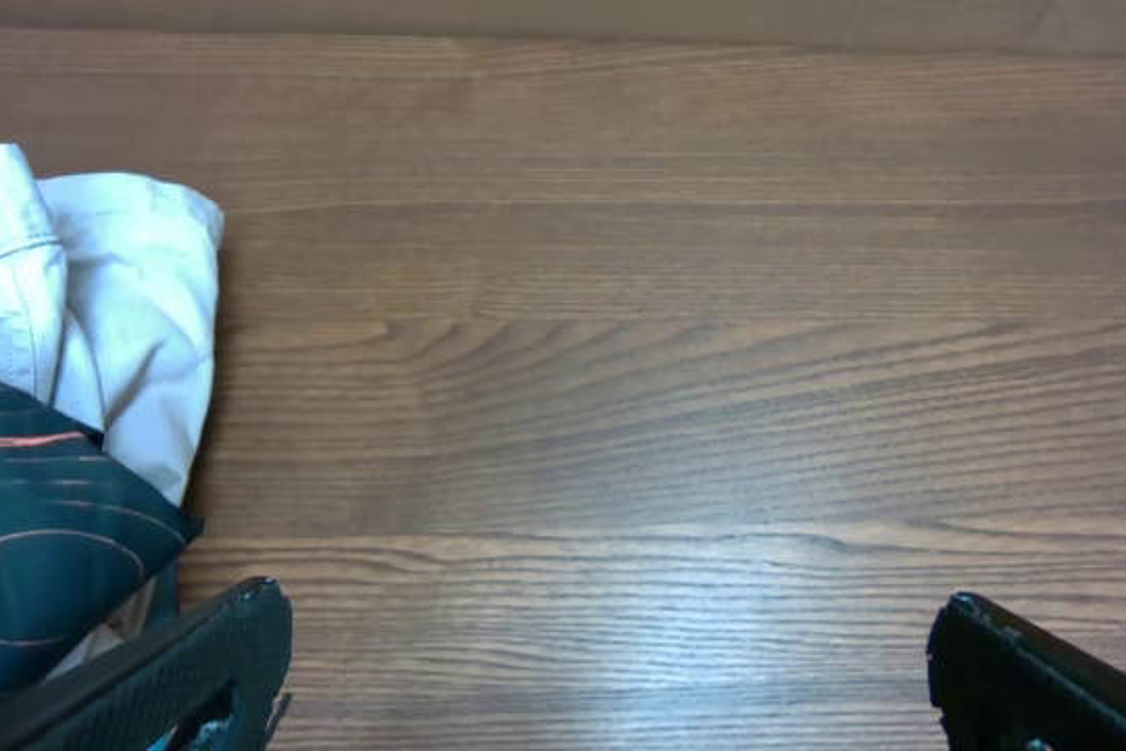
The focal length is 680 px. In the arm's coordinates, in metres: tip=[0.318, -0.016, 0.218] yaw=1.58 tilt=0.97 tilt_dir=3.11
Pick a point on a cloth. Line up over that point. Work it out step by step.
Cloth: pixel (63, 530)
Spot straight below the gripper: (577, 712)
Error right in the image ≈ -0.170 m
Error up in the image ≈ 0.045 m
Image right, in the arm's axes = (cos(yaw), sin(yaw)) = (cos(1.58), sin(1.58)) = (-0.009, 1.000)
Image up, in the arm's axes = (-sin(yaw), cos(yaw)) = (-1.000, -0.009)
Move = error right * image right + error up * image up = -0.170 * (-0.009, 1.000) + 0.045 * (-1.000, -0.009) = (-0.043, -0.170) m
Goal = tip + move = (0.318, -0.016) + (-0.043, -0.170) = (0.275, -0.186) m
Distance to move = sqrt((-0.043)^2 + (-0.170)^2) = 0.175 m
Already lined up (within 0.02 m)? 0.175 >= 0.02, so no
